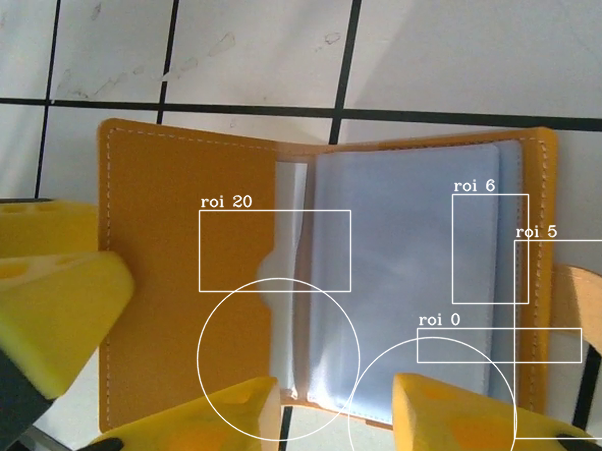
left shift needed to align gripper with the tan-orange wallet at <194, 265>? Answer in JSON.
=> {"value": true}
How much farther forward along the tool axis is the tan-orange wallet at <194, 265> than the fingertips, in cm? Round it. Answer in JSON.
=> {"value_cm": 5}
